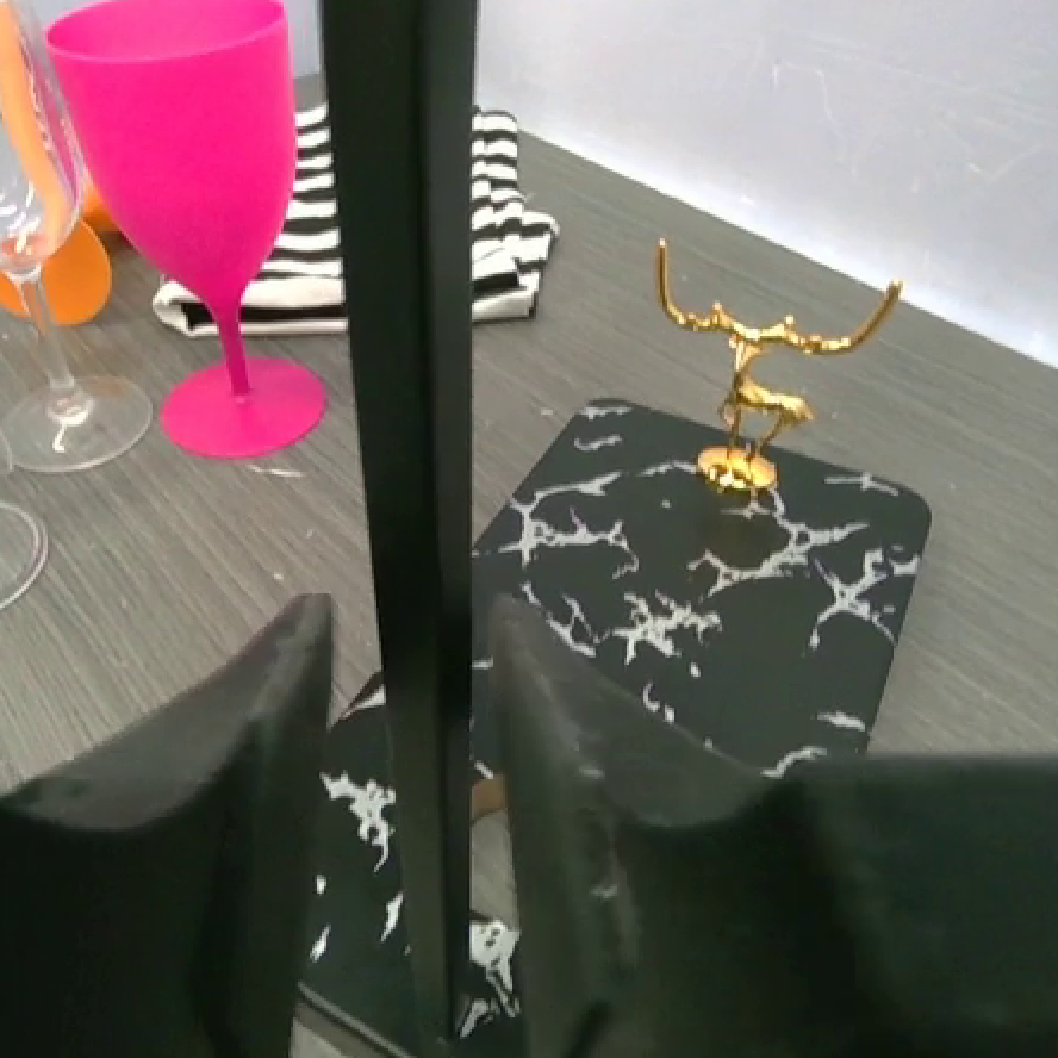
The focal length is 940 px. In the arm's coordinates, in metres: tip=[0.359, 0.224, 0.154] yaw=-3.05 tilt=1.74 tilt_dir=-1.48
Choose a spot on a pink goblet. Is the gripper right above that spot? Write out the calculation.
Pink goblet: pixel (179, 75)
Where the gripper would land: (412, 958)
Gap right in the picture ≈ -0.075 m
Gap up in the picture ≈ 0.210 m
Picture right, in the arm's axes = (cos(yaw), sin(yaw)) = (cos(-3.05), sin(-3.05)) = (-0.996, -0.091)
Picture up, in the arm's axes = (-sin(yaw), cos(yaw)) = (0.091, -0.996)
Move = gap right × picture right + gap up × picture up = -0.075 × (-0.996, -0.091) + 0.210 × (0.091, -0.996) = (0.094, -0.202) m
Target = tip + move = (0.359, 0.224) + (0.094, -0.202) = (0.453, 0.022) m
Distance to move = √(0.094² + (-0.202)²) = 0.223 m
Lined up (within 0.02 m)? 0.223 ≥ 0.02, so no
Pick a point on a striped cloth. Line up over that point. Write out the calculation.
Striped cloth: pixel (296, 296)
Where the gripper would land: (412, 958)
Gap right in the picture ≈ -0.062 m
Gap up in the picture ≈ 0.325 m
Picture right, in the arm's axes = (cos(yaw), sin(yaw)) = (cos(-3.05), sin(-3.05)) = (-0.996, -0.091)
Picture up, in the arm's axes = (-sin(yaw), cos(yaw)) = (0.091, -0.996)
Move = gap right × picture right + gap up × picture up = -0.062 × (-0.996, -0.091) + 0.325 × (0.091, -0.996) = (0.091, -0.318) m
Target = tip + move = (0.359, 0.224) + (0.091, -0.318) = (0.450, -0.094) m
Distance to move = √(0.091² + (-0.318)²) = 0.331 m
Lined up to begin with (within 0.02 m)? 0.331 ≥ 0.02, so no
